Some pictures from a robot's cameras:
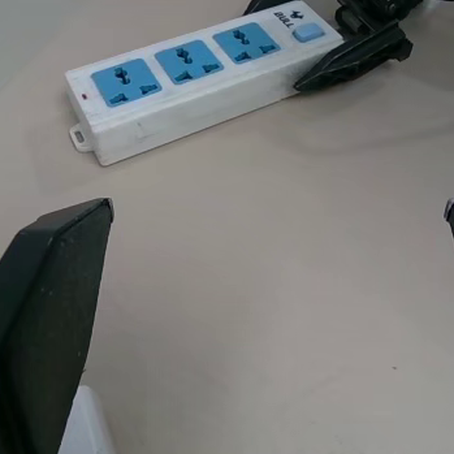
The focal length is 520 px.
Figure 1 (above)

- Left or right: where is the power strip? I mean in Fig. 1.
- Left.
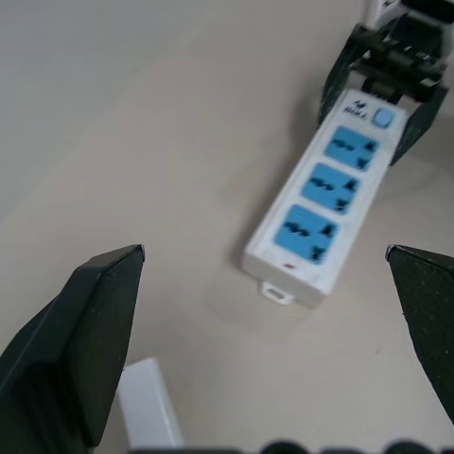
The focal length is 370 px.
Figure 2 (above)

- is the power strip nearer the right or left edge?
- Right.
